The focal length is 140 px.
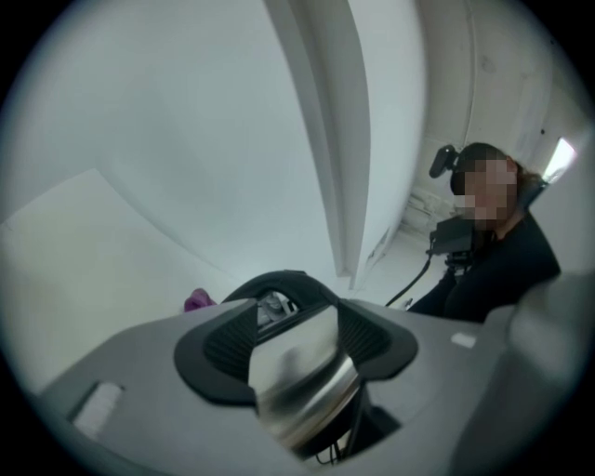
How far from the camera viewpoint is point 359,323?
0.216 feet

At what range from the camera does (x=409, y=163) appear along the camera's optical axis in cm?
80.3

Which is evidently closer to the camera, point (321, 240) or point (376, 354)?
point (376, 354)

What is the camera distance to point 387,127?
387 millimetres

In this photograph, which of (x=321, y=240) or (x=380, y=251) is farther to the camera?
(x=380, y=251)

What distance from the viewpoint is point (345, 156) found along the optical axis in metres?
0.477

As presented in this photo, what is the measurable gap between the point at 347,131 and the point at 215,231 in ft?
1.778

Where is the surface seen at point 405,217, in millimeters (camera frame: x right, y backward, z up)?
(1536, -1700, 242)

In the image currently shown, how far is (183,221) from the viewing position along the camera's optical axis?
0.328 m

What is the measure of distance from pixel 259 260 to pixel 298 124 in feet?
1.675

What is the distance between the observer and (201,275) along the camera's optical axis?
1.227 ft

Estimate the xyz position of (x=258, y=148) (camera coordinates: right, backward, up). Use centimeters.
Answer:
(-10.7, -33.7, 23.4)

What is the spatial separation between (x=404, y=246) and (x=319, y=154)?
201.2 cm

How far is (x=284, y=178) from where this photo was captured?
43.0 centimetres

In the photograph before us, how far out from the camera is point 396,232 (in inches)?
74.46

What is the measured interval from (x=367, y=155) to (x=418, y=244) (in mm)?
2076

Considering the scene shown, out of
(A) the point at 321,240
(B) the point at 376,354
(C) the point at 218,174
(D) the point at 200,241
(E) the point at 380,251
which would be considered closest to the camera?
(B) the point at 376,354
